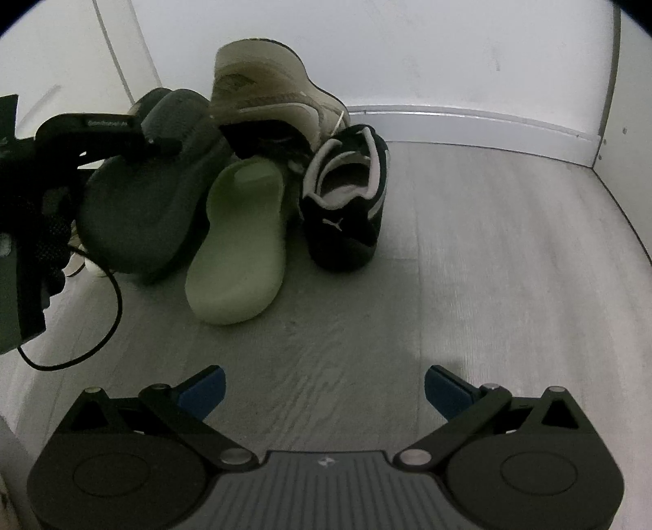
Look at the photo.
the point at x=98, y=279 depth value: 0.35 meters.
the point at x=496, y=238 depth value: 0.27 meters.
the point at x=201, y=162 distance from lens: 0.27 meters.
